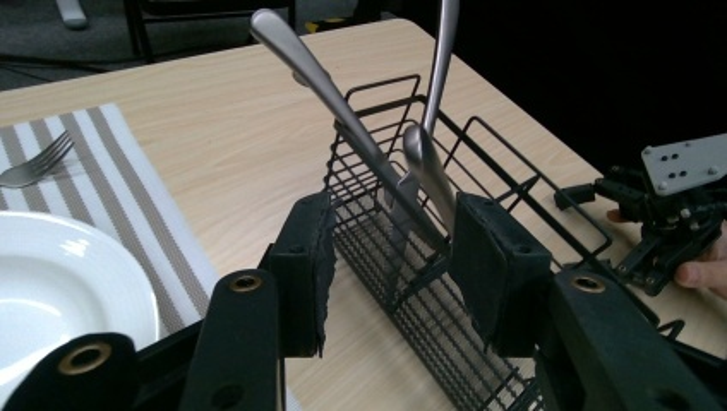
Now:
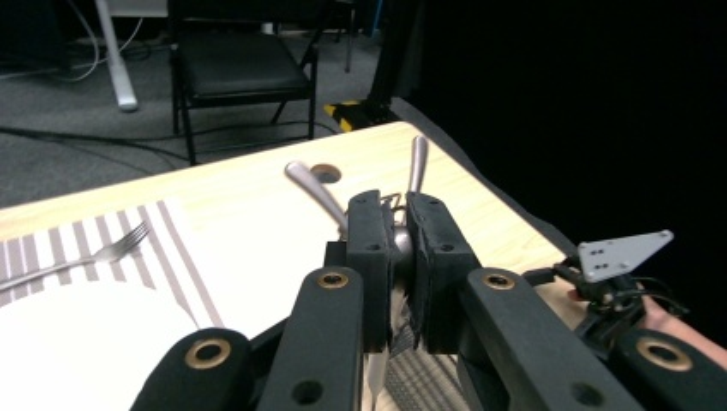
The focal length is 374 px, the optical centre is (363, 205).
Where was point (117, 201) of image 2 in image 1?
[32, 109]
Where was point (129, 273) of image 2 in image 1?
[51, 199]
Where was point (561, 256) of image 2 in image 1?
[595, 171]
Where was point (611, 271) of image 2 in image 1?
[692, 180]
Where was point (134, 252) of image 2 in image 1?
[57, 173]
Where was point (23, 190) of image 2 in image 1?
out of view
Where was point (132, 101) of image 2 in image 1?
[80, 16]
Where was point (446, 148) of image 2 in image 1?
hidden
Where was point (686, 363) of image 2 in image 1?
on the gripper
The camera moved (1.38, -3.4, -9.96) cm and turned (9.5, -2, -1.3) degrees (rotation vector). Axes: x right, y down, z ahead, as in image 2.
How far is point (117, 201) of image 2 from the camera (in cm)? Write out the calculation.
Same point in image 1: (32, 109)
Lens distortion: small
With the camera's turn undone = (32, 109) rotated by (-9.5, 2, 1.3) degrees = (65, 168)
Shift in x = 65 - 117 = -52 px
Pixels from centre = 65 - 363 = -298 px
Depth = (focal length · move right - pixels from centre · move ahead) / shift = (374 · 1.38 - (-298) · (-9.96)) / (-52) = (516.12 - 2968.08) / (-52) = -2451.96 / (-52) = 47.2 cm
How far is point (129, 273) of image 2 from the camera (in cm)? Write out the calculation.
Same point in image 1: (51, 199)
Lens distortion: small
With the camera's turn undone = (51, 199) rotated by (-9.5, 2, 1.3) degrees = (69, 254)
Shift in x = 69 - 129 = -60 px
Pixels from centre = 69 - 363 = -294 px
Depth = (focal length · move right - pixels from centre · move ahead) / shift = (374 · 1.38 - (-294) · (-9.96)) / (-60) = (516.12 - 2928.24) / (-60) = -2412.12 / (-60) = 40.2 cm
